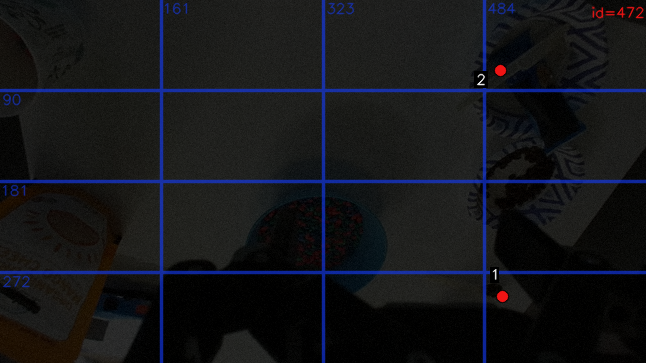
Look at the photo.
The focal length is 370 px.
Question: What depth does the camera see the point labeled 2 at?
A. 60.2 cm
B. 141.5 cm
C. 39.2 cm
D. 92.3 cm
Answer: C. 39.2 cm

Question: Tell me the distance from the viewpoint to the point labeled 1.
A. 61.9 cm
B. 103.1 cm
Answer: A. 61.9 cm

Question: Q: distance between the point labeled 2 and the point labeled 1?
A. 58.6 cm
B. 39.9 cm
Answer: B. 39.9 cm

